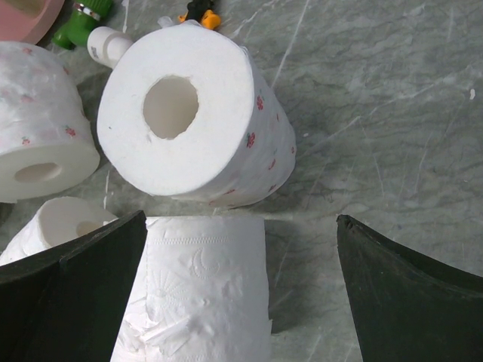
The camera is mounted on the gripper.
If the picture were gradually cropped from its right side, which of the plain embossed roll at column 195, row 318 or the rose-dotted paper towel roll at column 24, row 143 would survive longer?
the rose-dotted paper towel roll
If this photo were flipped top-to-bottom, on which side of centre would the rose-dotted paper towel roll at column 24, row 143 be: right or left?
left
